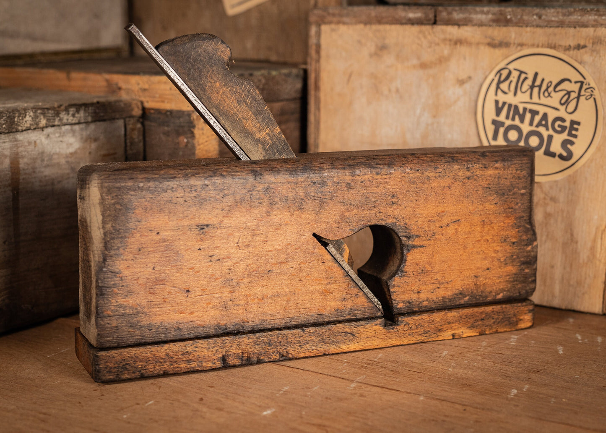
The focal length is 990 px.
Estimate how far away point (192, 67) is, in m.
0.500
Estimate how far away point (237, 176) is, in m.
0.497
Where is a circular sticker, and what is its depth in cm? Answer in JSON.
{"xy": [542, 110], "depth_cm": 59.9}
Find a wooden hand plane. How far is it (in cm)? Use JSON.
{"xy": [290, 246], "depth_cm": 51.0}
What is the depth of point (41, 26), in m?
0.739
